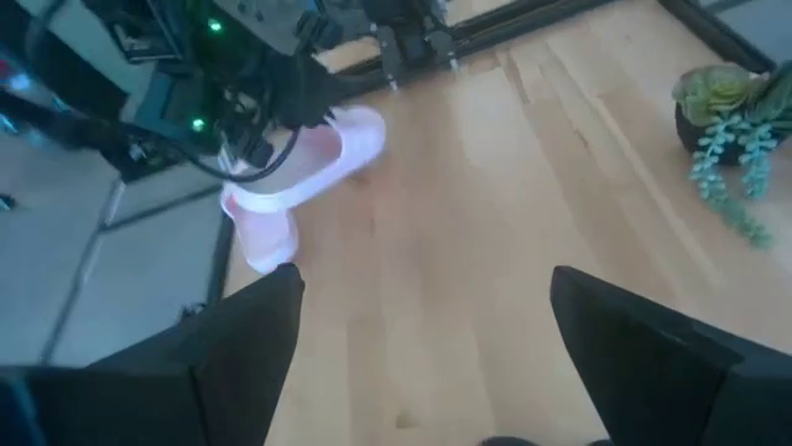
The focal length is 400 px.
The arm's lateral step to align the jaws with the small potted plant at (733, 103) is 30.4 cm to the right.
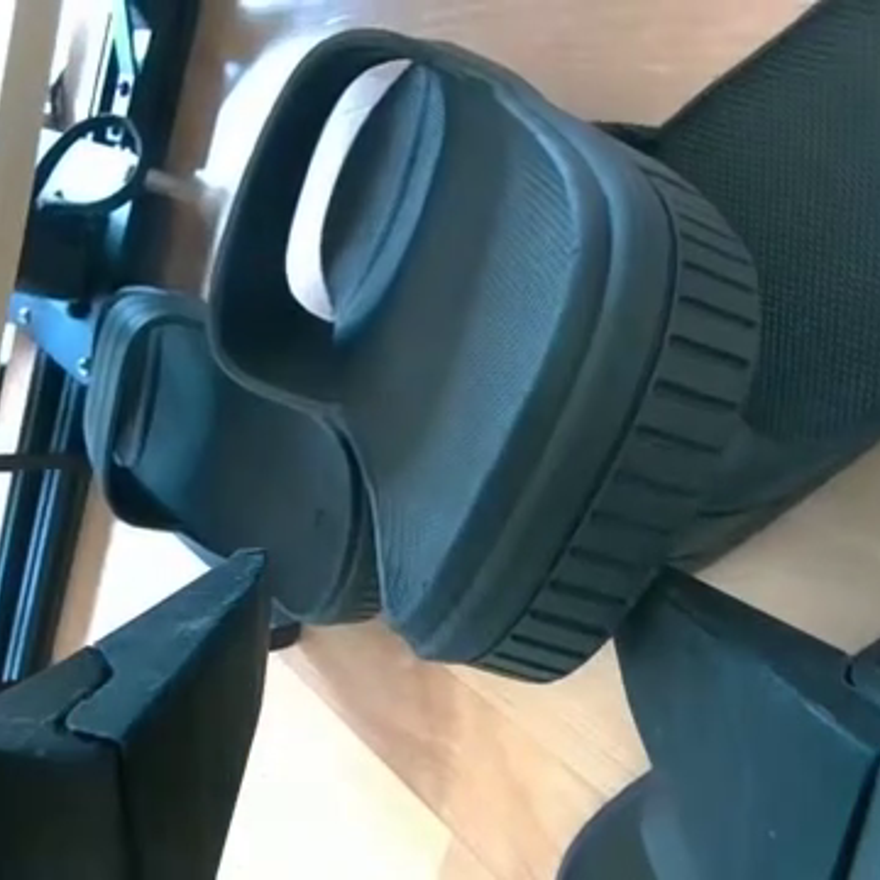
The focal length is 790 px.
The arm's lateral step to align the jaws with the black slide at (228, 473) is 6.9 cm to the left.
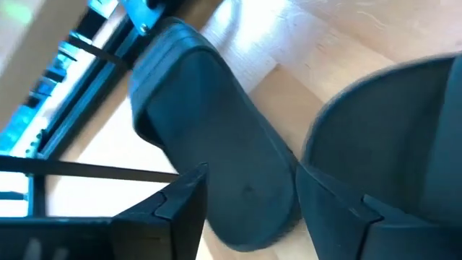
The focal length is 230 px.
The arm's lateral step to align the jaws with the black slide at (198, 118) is 3.9 cm to the left.
